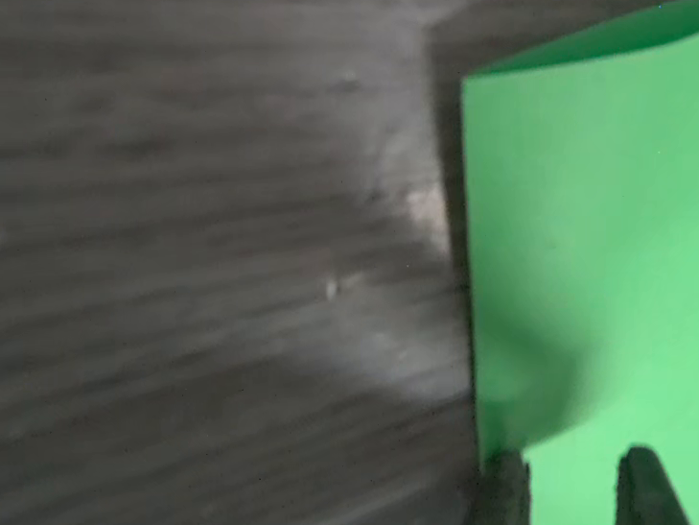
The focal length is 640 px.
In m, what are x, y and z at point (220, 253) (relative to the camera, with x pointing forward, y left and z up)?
(0.068, 0.011, 0.001)

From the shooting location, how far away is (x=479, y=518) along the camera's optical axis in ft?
0.273

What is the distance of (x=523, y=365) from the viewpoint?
89 millimetres

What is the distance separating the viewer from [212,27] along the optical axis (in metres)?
0.056

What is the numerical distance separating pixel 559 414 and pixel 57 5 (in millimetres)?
77

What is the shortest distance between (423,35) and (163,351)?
1.44 inches

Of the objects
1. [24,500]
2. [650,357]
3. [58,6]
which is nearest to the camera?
[58,6]

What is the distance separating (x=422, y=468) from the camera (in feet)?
0.309

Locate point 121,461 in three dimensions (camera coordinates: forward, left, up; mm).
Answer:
(76, 19, -16)

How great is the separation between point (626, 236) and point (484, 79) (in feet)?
0.109

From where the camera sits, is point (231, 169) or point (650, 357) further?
point (650, 357)

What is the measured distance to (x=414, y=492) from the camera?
0.315 ft

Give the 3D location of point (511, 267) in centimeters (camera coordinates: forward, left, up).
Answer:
(7.9, -2.0, -0.1)

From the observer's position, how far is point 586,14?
6.6cm

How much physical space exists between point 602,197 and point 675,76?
0.017 meters

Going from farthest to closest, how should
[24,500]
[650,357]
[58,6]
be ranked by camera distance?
1. [650,357]
2. [24,500]
3. [58,6]

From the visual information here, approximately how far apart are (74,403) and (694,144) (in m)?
0.073

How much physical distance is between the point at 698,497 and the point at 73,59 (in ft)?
0.425

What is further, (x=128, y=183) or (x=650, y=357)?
(x=650, y=357)

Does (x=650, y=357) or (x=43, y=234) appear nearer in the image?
(x=43, y=234)

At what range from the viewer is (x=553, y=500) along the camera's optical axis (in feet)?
0.345

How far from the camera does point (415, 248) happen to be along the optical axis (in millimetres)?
75

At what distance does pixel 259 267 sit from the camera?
70 mm
